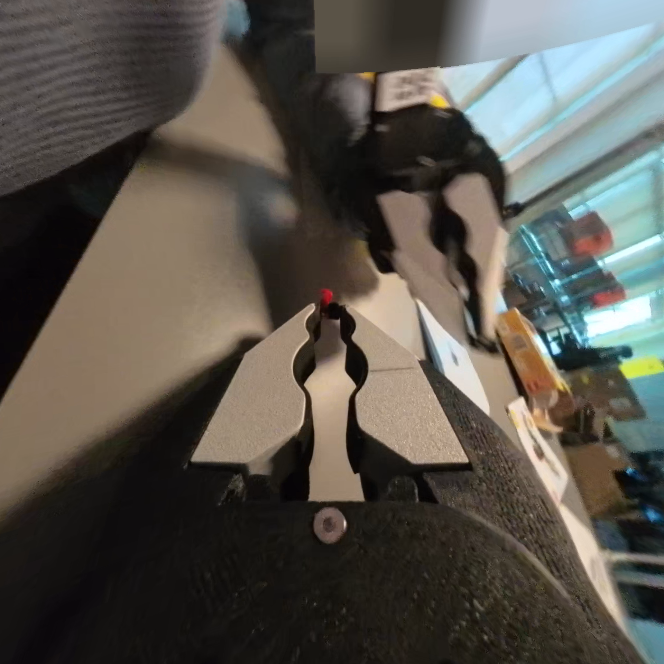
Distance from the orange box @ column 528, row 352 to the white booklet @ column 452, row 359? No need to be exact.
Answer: Approx. 11 inches.
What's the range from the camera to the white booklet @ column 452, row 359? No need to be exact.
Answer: Approx. 12 inches.
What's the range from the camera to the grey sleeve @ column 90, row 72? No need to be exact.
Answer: Approx. 4 inches.
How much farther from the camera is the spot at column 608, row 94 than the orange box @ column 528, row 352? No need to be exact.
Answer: Approx. 78 inches.
